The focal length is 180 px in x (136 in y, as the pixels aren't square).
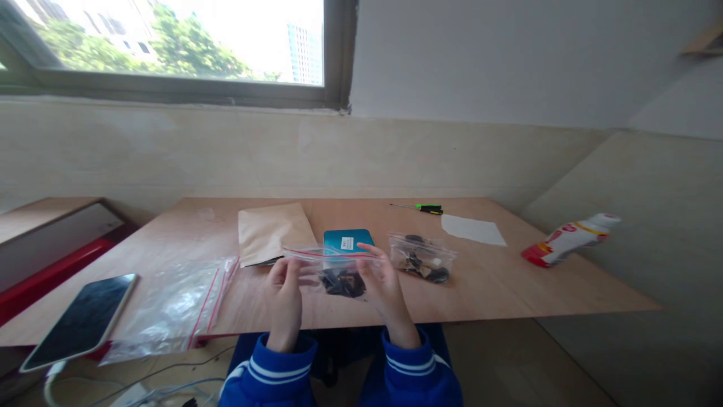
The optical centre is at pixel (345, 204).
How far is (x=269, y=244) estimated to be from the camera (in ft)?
1.442

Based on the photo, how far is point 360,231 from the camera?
51.3cm

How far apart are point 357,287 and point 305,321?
6.25 inches

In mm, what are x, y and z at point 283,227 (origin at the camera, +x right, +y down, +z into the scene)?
(-166, 82, 484)

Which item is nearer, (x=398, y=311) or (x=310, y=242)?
(x=398, y=311)

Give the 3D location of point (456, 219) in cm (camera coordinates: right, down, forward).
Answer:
(38.6, 6.8, 62.8)

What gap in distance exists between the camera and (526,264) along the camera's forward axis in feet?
1.521

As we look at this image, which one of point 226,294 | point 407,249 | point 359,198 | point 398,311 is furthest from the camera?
point 359,198

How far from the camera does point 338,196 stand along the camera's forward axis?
703 millimetres

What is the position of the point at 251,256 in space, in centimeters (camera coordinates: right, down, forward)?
(-21.5, 15.8, 41.2)

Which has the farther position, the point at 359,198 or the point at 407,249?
the point at 359,198

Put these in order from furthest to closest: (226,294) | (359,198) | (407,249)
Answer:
(359,198) → (407,249) → (226,294)

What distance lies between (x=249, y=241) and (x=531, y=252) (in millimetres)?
717

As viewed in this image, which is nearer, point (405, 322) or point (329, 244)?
point (405, 322)

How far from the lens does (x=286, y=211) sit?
534 millimetres

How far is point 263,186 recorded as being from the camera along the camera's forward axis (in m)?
0.656

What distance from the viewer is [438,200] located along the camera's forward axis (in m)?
0.722

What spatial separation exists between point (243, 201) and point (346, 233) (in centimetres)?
42.3

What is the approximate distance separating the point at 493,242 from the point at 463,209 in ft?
0.679

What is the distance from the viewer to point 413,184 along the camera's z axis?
2.270 ft

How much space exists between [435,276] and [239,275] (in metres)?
0.436

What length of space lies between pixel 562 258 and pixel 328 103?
76.4cm

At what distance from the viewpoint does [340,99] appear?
489mm
